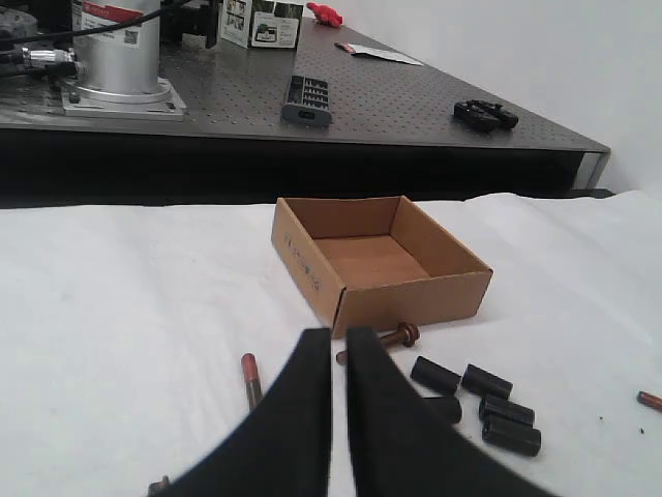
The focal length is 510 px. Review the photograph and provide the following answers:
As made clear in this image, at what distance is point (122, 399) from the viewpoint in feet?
1.040

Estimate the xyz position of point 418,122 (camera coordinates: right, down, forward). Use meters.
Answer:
(0.136, -0.164, 0.804)

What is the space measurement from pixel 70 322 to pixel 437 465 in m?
0.359

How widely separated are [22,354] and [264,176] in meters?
0.356

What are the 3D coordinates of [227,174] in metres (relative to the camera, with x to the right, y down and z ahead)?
(-0.126, -0.063, 0.613)

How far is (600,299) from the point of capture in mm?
537

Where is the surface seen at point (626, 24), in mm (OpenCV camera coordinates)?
(488, -335, 854)

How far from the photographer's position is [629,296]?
55.4cm

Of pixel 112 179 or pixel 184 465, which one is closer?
pixel 184 465

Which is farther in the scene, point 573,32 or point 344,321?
point 573,32

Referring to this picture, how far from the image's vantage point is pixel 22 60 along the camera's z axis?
0.561m

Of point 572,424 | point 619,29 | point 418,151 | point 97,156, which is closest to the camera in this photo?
point 572,424

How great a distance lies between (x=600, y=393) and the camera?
407 millimetres

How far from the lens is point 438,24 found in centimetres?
126.7

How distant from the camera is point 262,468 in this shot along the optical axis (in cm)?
6.6

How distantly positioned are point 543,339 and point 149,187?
1.433ft

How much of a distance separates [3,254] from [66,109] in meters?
0.193

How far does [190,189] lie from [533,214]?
44.7cm

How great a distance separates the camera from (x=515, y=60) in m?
1.069

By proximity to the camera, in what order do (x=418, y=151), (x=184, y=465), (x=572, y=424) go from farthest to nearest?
(x=418, y=151)
(x=572, y=424)
(x=184, y=465)

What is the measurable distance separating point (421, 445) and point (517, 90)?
111.6 cm

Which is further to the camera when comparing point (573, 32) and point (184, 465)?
point (573, 32)

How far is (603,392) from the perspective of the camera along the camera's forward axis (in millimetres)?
409
